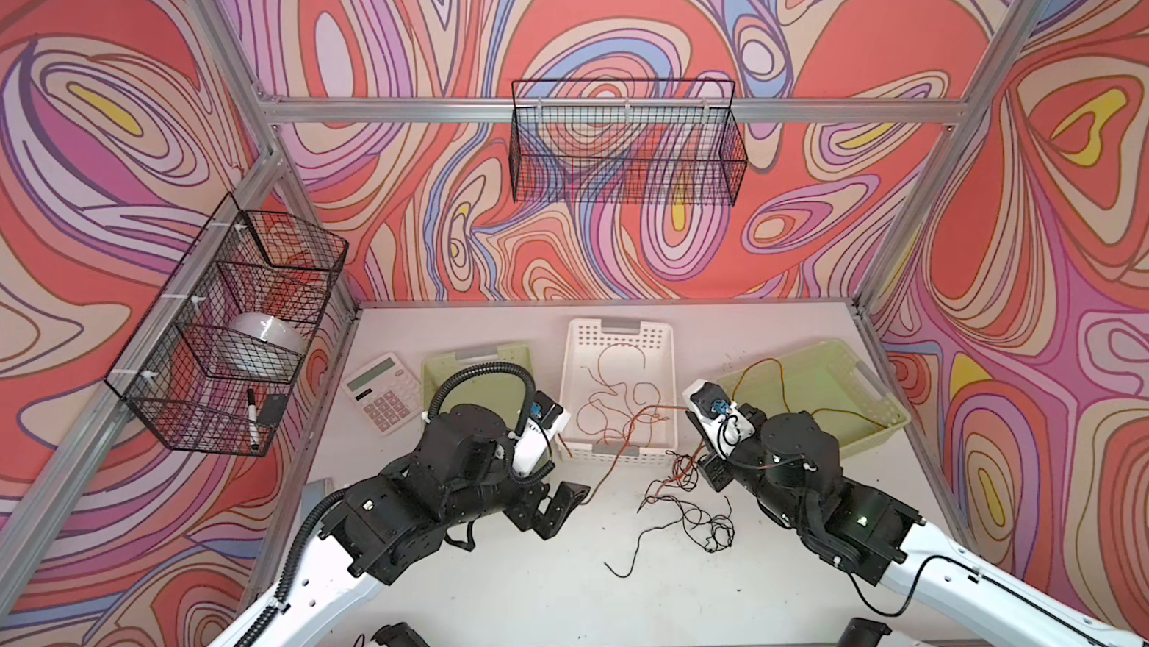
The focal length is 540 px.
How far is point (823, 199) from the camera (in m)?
1.097
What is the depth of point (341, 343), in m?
1.217
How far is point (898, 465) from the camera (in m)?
0.981
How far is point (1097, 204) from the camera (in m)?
0.710
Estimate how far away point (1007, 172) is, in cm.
86.8
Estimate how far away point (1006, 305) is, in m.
0.863
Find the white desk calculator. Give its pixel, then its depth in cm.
(385, 389), 105.1 cm
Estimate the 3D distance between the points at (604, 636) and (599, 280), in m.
0.740
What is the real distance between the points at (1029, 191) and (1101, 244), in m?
0.161
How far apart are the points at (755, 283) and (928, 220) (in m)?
0.356
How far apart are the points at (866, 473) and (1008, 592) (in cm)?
52.1
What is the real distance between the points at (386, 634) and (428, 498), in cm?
27.9
